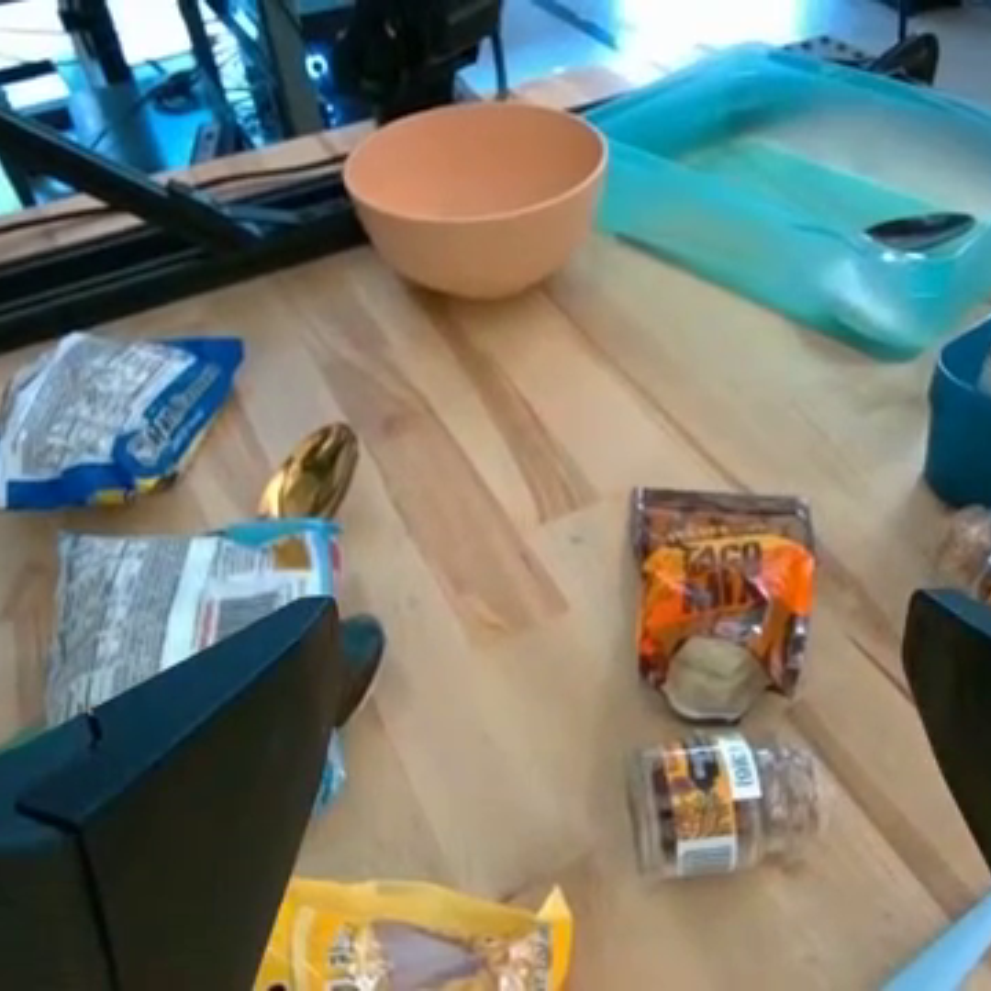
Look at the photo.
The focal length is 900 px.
To centre the orange snack packet seen at column 719, row 540 in a zoomed-in view, which direction should the view window pan, right or left?
right
If a perception system reported the orange snack packet seen at column 719, row 540's side relative to the gripper in the camera view without error, which side would it report, right or left?
right
